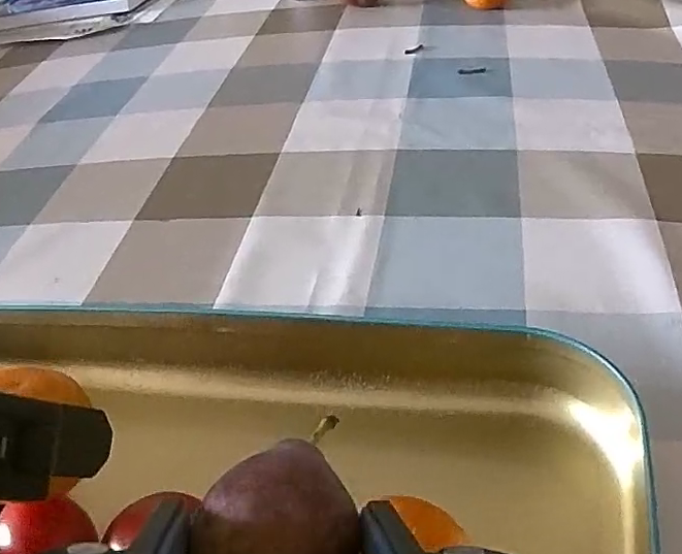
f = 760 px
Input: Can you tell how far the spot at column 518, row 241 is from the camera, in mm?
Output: About 336 mm.
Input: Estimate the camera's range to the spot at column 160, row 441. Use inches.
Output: Looks like 10.4 in.
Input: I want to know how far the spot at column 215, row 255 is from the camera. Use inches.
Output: Its depth is about 13.9 in.
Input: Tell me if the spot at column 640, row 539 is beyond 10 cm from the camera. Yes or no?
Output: Yes.
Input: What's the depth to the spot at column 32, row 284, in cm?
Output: Somewhere near 35.4 cm.
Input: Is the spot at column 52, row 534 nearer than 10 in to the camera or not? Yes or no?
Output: Yes.
